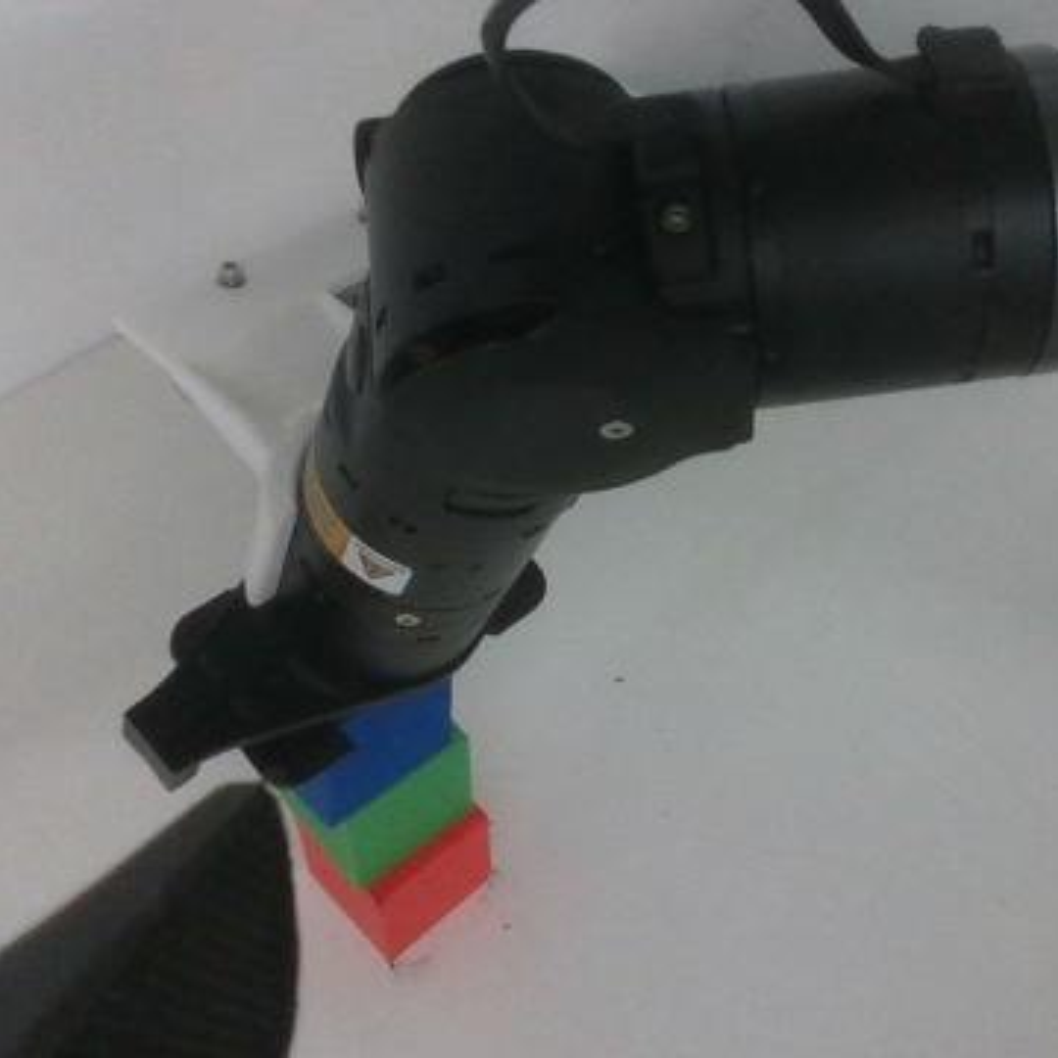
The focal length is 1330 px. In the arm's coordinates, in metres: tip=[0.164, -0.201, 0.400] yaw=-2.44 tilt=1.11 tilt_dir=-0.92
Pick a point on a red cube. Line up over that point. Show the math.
Red cube: pixel (409, 886)
Going straight down, the gripper lands: below the picture
Gap right in the picture ≈ -0.066 m
Gap up in the picture ≈ 0.165 m
Picture right, in the arm's axes = (cos(yaw), sin(yaw)) = (cos(-2.44), sin(-2.44)) = (-0.764, -0.645)
Picture up, in the arm's axes = (-sin(yaw), cos(yaw)) = (0.645, -0.764)
Move = gap right × picture right + gap up × picture up = -0.066 × (-0.764, -0.645) + 0.165 × (0.645, -0.764) = (0.157, -0.083) m
Goal = tip + move = (0.164, -0.201) + (0.157, -0.083) = (0.321, -0.284) m
Distance to move = √(0.157² + (-0.083)²) = 0.178 m
Lined up already (within 0.02 m)? 0.178 ≥ 0.02, so no
